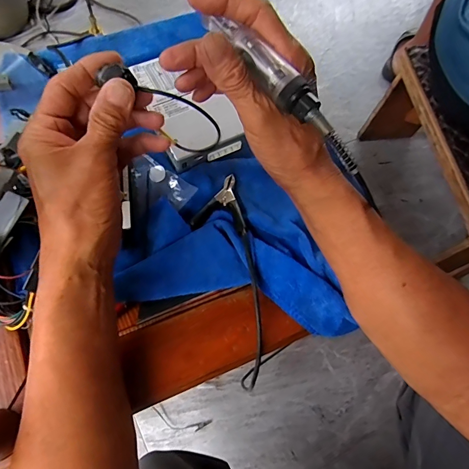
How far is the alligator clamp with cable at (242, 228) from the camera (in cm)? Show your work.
Edges: (208, 201), (257, 379)
True size ~ 17.9 cm
Size in the image = sqrt((257 - 208)**2 + (379 - 201)**2) = 185 px
Focal length ~ 360 px
Distance from the camera = focal length * true size / size in the image = 360 * 17.9 / 185 = 34.8 cm
